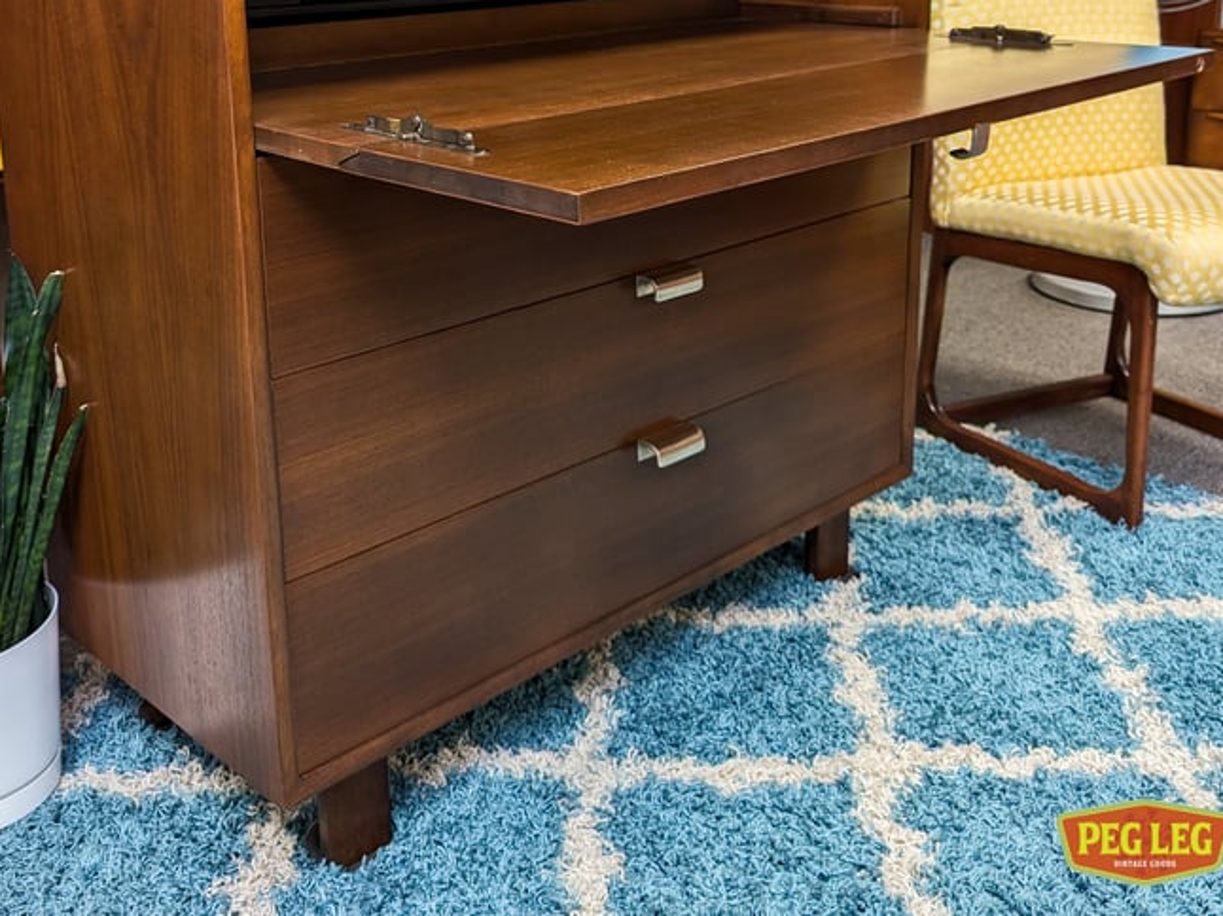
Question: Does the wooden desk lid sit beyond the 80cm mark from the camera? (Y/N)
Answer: Y

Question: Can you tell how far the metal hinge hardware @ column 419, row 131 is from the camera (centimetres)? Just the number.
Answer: 169

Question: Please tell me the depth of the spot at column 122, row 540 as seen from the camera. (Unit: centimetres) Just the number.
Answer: 208

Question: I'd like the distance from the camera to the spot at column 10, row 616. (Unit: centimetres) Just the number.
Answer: 206

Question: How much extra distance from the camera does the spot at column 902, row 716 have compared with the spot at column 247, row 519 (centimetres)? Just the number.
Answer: 35

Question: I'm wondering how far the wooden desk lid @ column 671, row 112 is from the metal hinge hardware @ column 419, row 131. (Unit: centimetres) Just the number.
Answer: 25

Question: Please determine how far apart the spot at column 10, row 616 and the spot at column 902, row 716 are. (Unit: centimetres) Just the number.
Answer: 93

